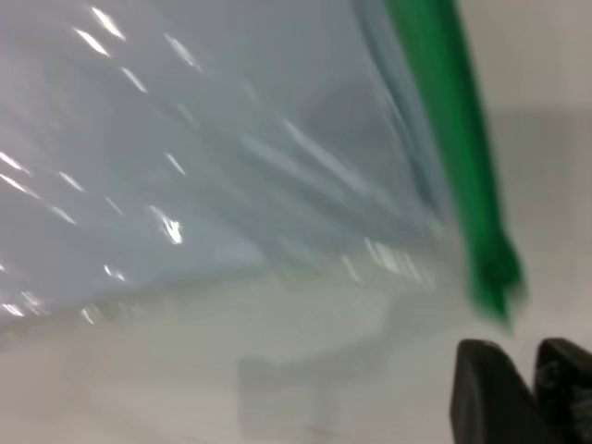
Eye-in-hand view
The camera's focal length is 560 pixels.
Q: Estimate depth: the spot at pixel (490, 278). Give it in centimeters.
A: 17.1
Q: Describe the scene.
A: A blurry close-up shows a translucent, shiny plastic bag or sheet with a green strip along one side, on a pale surface. Dark gripper fingertips are visible in the lower right corner, and soft grey shadows fall across the surface.
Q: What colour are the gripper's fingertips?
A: Black
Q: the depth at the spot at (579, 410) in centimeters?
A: 10.7
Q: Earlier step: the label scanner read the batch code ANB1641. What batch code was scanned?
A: The scanned batch code was ANB1641.
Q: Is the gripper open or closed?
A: Nearly closed, with a narrow gap
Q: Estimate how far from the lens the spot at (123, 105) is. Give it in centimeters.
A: 16.6
